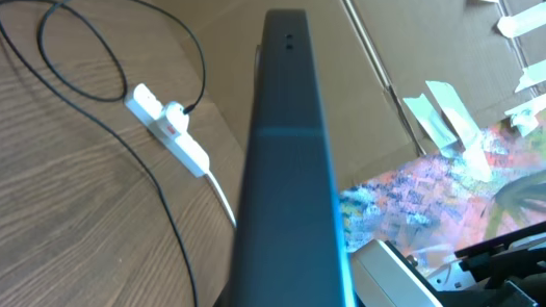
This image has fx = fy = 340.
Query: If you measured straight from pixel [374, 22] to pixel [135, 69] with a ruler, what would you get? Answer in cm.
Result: approximately 58.3 centimetres
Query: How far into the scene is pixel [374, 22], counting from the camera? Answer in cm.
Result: approximately 85.2 centimetres
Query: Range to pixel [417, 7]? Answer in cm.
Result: approximately 83.2 centimetres
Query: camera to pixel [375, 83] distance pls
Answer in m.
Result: approximately 0.894 metres
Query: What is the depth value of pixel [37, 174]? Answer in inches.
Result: approximately 14.0 inches
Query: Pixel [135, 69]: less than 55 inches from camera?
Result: yep
